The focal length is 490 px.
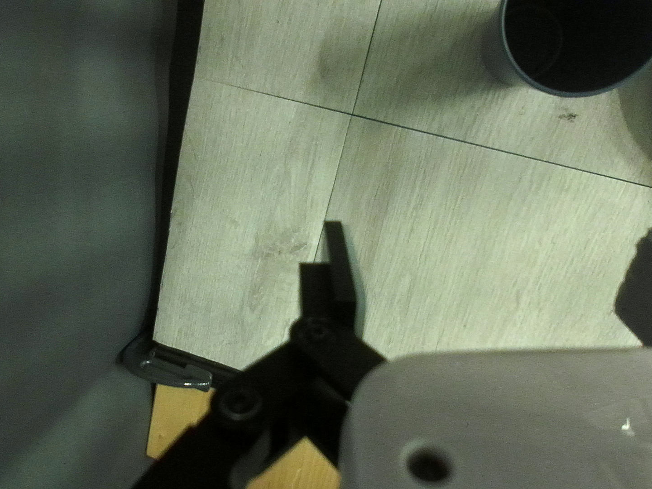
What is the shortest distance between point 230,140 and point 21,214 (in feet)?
0.65

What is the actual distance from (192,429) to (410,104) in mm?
392

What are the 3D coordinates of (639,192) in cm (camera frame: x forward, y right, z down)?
(42.9, 26.1, -4.4)

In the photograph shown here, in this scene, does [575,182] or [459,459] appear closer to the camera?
[459,459]

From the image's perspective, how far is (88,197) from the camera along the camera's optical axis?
0.41 metres

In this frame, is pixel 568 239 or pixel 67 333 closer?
pixel 67 333

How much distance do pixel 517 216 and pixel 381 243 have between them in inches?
4.79

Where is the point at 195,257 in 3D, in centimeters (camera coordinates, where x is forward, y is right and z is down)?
(50.6, -13.7, 1.4)

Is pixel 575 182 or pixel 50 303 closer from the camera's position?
pixel 50 303

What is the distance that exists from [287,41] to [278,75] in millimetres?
30

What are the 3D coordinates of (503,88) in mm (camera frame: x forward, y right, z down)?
(422, 148, -131)

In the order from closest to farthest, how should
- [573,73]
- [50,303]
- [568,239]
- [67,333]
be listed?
[573,73], [50,303], [67,333], [568,239]

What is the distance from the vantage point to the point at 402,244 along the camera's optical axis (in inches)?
18.49

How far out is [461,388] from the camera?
0.251ft

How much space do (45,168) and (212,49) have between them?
189 millimetres

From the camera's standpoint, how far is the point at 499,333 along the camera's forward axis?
1.570 feet

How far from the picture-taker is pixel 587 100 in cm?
41.7

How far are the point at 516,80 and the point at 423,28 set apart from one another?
5.51 inches

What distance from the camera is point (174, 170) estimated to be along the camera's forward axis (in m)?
0.48

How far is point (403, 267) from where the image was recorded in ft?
1.56

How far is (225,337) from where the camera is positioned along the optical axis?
525mm

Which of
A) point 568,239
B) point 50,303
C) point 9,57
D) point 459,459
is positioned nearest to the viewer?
point 459,459

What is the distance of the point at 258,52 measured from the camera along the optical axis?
1.456 ft
